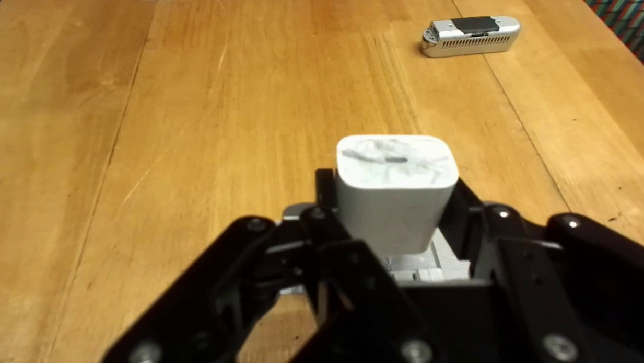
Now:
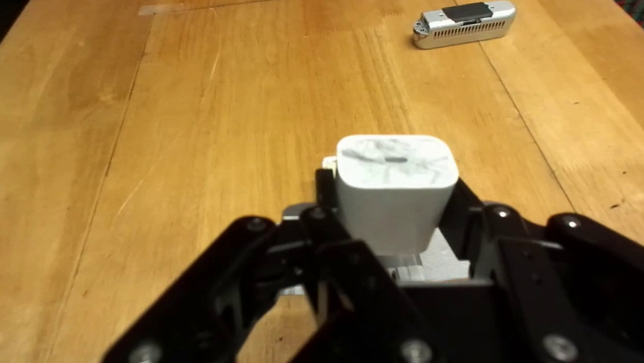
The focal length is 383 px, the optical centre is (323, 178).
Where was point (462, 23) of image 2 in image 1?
[470, 35]
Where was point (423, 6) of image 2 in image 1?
[430, 15]
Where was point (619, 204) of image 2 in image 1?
[616, 217]
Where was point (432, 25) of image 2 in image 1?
[441, 34]
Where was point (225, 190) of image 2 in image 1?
[236, 185]
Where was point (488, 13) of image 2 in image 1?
[495, 27]
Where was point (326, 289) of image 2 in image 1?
on the gripper
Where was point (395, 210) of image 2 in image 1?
moved
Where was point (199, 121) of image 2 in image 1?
[207, 113]
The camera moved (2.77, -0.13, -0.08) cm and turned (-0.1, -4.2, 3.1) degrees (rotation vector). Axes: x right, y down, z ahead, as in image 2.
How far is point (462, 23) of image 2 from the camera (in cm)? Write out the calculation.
Match in image 1: (470, 35)
Lens distortion: small
With the camera's turn undone = (470, 35) rotated by (0.1, 4.2, -3.1) degrees = (495, 21)
Disparity in x = 495 - 462 = 33 px
Pixels from centre = 495 - 323 = 172 px
Depth = (focal length * move right - pixels from centre * move ahead) / disparity = (383 * 2.77 - 172 * (-0.08)) / 33 = (1060.91 - (-13.76)) / 33 = 1074.67 / 33 = 32.6 cm
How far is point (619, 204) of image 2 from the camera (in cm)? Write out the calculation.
Match in image 1: (616, 217)
Lens distortion: small
With the camera's turn undone = (616, 217) rotated by (0.1, 4.2, -3.1) degrees = (665, 201)
Disparity in x = 665 - 619 = 46 px
Pixels from centre = 665 - 323 = 342 px
Depth = (focal length * move right - pixels from centre * move ahead) / disparity = (383 * 2.77 - 342 * (-0.08)) / 46 = (1060.91 - (-27.36)) / 46 = 1088.27 / 46 = 23.7 cm
